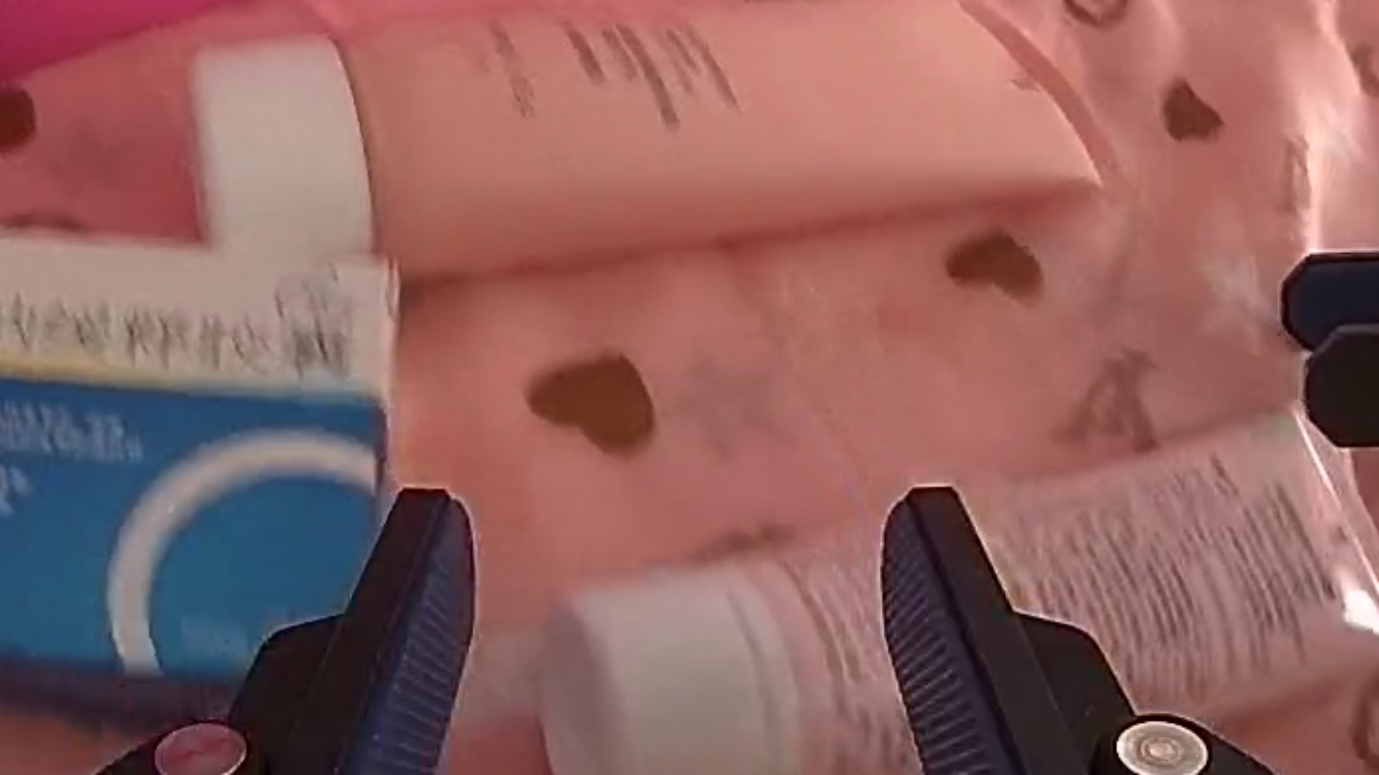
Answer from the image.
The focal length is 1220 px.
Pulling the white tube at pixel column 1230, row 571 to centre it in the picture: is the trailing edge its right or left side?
right
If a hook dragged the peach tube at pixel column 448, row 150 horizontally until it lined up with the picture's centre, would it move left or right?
right
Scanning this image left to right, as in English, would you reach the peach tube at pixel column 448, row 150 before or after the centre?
before
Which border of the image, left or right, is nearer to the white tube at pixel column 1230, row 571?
right
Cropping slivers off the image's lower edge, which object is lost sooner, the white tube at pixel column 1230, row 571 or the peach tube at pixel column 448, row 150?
the white tube
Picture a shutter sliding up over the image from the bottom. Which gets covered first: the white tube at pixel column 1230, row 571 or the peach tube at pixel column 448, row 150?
the white tube
